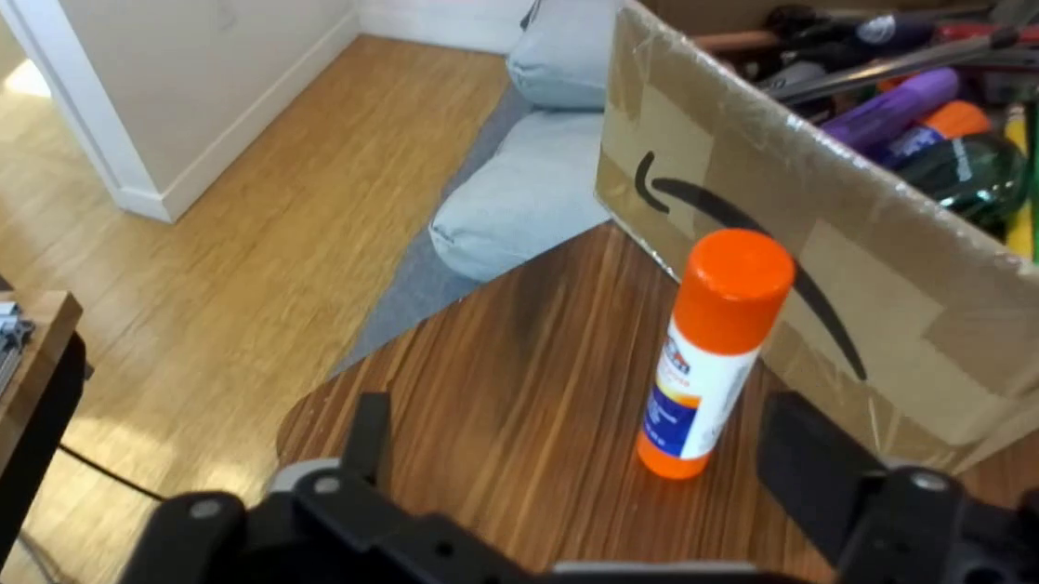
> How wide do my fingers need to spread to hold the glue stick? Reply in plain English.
The glue stick has a width of 2.5 centimetres.
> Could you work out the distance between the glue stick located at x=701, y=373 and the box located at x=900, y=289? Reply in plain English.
The Euclidean distance from the glue stick to the box measures 6.8 centimetres.
